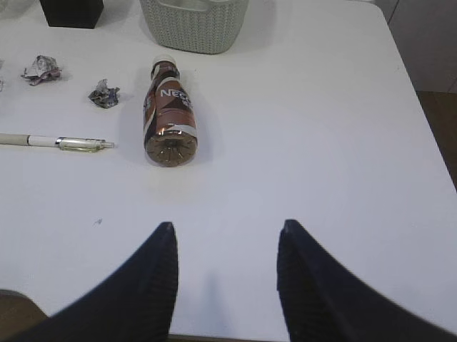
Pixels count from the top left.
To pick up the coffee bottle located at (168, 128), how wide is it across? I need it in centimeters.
5.4 centimeters
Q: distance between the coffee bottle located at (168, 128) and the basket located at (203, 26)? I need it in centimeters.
20.1 centimeters
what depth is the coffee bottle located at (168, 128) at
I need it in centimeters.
36.3 centimeters
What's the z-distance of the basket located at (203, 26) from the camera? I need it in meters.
0.491 meters
